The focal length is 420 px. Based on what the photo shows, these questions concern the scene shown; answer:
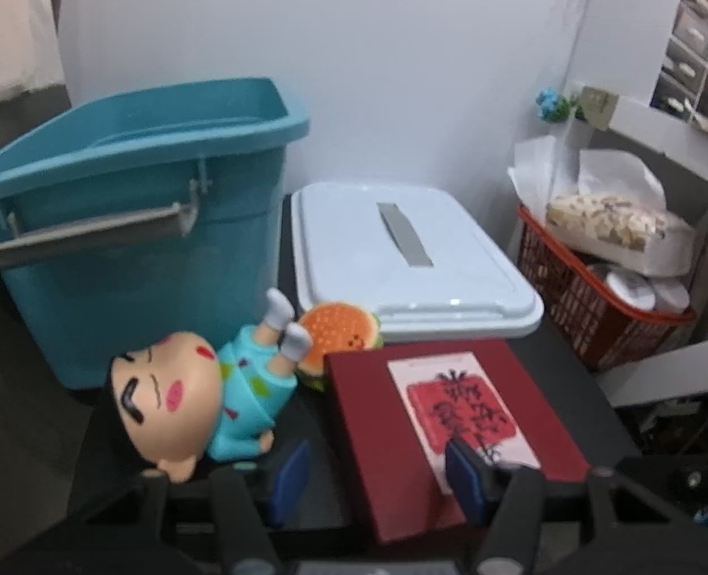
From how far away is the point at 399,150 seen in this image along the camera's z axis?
1.644ft

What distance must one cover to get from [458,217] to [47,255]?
39.7 centimetres

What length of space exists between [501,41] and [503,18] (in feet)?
0.10

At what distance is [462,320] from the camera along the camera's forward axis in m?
0.30

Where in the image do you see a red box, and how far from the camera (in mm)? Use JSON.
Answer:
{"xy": [453, 420], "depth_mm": 184}

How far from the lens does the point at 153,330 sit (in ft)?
0.66

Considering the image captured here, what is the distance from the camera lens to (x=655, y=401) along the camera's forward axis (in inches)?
11.57

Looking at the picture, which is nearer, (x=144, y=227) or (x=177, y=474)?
(x=144, y=227)

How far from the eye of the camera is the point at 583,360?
1.163 feet

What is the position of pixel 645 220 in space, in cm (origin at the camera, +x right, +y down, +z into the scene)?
(24.9, -6.8, 29.7)

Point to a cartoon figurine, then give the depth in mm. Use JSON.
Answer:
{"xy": [200, 396], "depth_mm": 171}

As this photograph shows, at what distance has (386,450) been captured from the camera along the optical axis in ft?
0.55

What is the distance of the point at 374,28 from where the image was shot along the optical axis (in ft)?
1.35

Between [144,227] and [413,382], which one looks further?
[413,382]

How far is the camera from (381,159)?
505mm

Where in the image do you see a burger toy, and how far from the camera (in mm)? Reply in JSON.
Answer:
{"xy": [339, 339], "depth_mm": 245}

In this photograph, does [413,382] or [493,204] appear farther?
[493,204]

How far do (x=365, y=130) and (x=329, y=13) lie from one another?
0.15 meters

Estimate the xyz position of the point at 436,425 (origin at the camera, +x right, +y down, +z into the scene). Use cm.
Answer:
(3.7, 6.3, 18.1)

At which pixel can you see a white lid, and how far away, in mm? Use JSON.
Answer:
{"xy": [410, 265], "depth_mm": 346}

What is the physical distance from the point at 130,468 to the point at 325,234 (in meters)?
0.26

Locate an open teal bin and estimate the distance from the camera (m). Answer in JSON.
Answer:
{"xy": [126, 219], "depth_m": 0.137}
